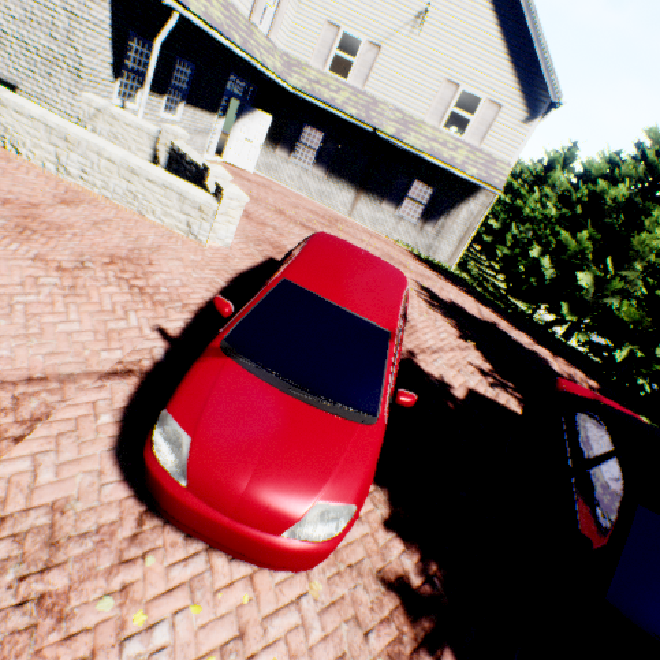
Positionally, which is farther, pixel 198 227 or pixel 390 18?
pixel 390 18

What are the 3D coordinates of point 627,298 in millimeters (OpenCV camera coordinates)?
(12882, -1332, 19364)

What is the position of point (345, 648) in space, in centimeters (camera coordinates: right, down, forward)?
(11, 250, 337)

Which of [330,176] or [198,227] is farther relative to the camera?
[330,176]

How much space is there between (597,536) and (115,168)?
8.00 meters

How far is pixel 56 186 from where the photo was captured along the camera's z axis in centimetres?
709

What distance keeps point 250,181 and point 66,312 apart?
41.4 ft

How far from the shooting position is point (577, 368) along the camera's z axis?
11.4 meters

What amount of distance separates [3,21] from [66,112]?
2.13 meters

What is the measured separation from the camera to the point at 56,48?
921 cm

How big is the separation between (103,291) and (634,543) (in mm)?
6031

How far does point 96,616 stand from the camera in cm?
290

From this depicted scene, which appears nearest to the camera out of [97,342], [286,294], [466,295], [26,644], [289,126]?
[26,644]

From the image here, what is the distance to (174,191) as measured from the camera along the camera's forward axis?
22.9ft

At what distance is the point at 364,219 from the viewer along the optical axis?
1876cm

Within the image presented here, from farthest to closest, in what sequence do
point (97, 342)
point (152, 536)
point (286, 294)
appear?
1. point (97, 342)
2. point (286, 294)
3. point (152, 536)

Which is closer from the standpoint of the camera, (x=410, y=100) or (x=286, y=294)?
(x=286, y=294)

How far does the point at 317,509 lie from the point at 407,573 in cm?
149

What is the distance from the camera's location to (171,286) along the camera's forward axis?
19.7 feet

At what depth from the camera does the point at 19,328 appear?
173 inches

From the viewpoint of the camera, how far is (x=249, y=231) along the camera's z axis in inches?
345

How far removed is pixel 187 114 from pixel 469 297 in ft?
33.8

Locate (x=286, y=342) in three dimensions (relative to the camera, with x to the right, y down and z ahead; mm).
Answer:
(-417, 121, 4109)
